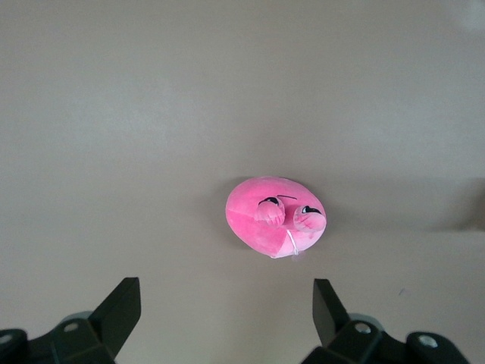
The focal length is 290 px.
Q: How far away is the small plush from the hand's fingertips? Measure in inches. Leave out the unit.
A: 11.6
